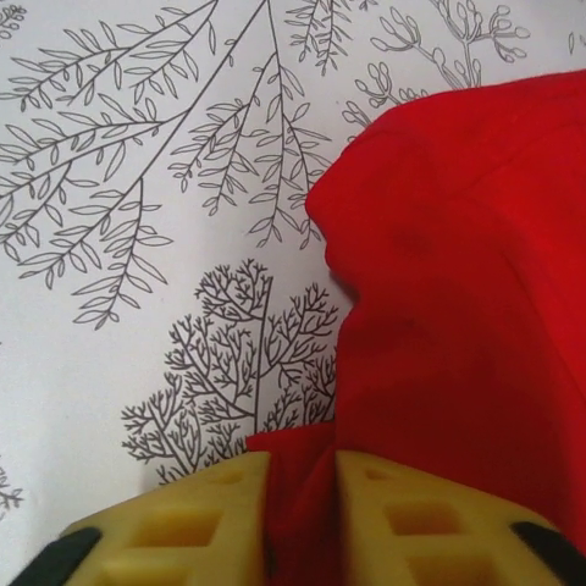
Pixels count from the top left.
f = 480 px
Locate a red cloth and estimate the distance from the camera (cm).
[302, 501], 9cm

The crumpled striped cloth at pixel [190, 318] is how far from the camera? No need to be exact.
I can't answer that: there isn't a crumpled striped cloth in the photo.

